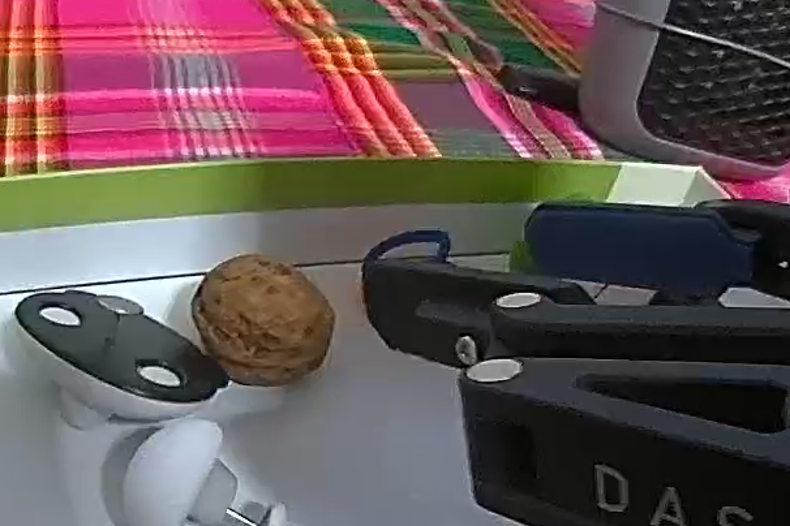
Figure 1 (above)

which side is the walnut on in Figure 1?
left
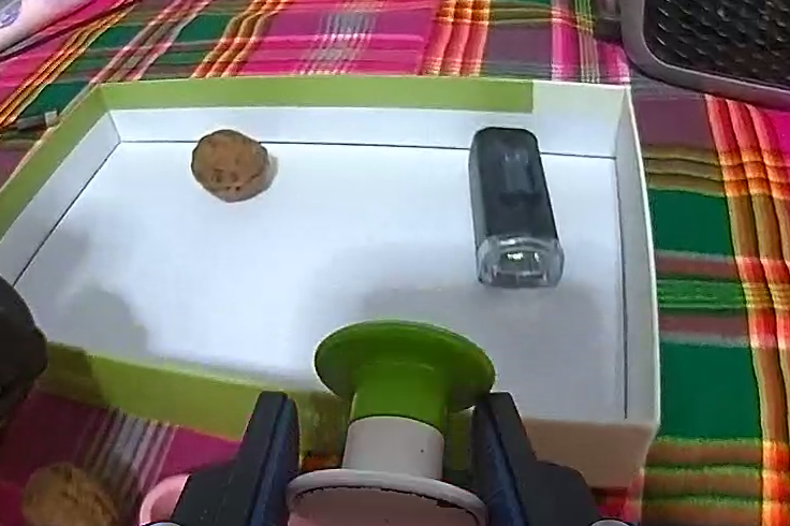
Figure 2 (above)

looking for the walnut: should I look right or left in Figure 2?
left
